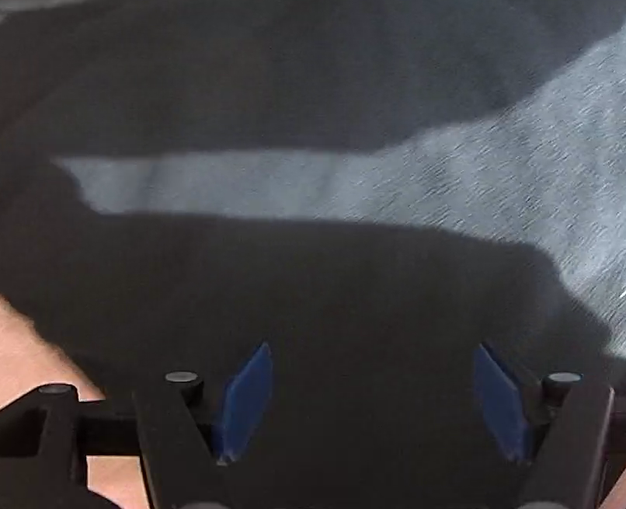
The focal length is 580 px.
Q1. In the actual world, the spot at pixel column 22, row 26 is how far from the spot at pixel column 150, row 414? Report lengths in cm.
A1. ~38.8 cm.

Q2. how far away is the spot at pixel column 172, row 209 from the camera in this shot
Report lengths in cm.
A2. ~28.6 cm.

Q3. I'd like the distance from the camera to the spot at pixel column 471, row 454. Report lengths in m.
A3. ~0.222 m.

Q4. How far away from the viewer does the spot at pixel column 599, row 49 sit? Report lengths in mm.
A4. ~250 mm.

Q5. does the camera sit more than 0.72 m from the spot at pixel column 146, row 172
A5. No.

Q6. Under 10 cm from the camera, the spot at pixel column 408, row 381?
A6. No.

